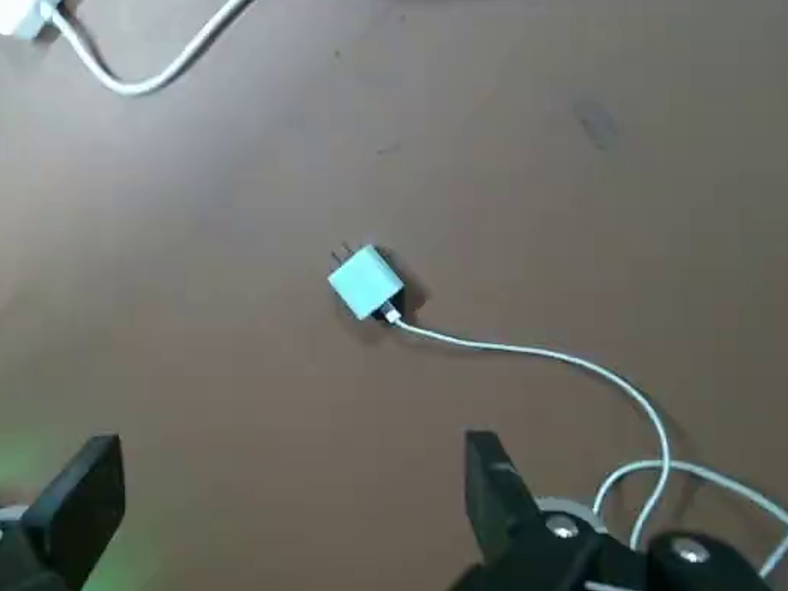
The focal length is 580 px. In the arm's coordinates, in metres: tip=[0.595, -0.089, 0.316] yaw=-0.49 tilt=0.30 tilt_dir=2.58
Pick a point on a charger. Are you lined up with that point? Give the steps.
Charger: pixel (367, 278)
Spot straight below the gripper: (438, 266)
Error right in the picture ≈ -0.051 m
Error up in the picture ≈ -0.007 m
Picture right, in the arm's axes = (cos(yaw), sin(yaw)) = (cos(-0.49), sin(-0.49)) = (0.882, -0.471)
Picture up, in the arm's axes = (-sin(yaw), cos(yaw)) = (0.471, 0.882)
Move = error right × picture right + error up × picture up = -0.051 × (0.882, -0.471) + (-0.007) × (0.471, 0.882) = (-0.048, 0.018) m
Goal = tip + move = (0.595, -0.089) + (-0.048, 0.018) = (0.547, -0.071) m
Length of the move = √((-0.048)² + 0.018²) = 0.051 m
Lined up (within 0.02 m)? 0.051 ≥ 0.02, so no
